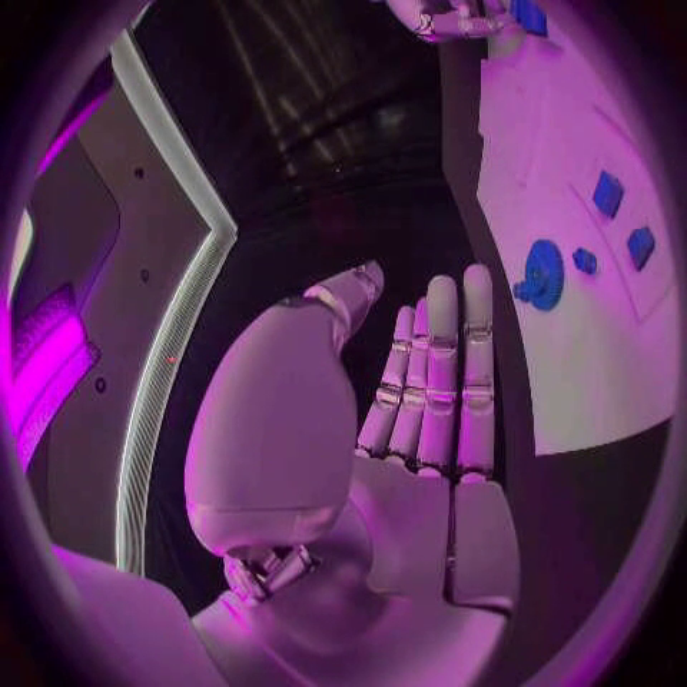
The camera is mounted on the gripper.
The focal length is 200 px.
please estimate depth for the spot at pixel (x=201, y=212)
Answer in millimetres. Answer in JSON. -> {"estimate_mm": 1329}
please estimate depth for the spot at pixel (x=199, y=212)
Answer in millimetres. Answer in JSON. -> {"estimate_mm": 1320}
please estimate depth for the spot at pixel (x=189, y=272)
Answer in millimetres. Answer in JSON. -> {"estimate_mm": 1319}
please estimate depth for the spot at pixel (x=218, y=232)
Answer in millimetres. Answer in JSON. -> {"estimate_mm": 1499}
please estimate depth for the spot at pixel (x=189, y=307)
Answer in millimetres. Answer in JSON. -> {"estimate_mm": 1331}
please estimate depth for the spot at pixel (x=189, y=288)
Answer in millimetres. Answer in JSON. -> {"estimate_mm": 1324}
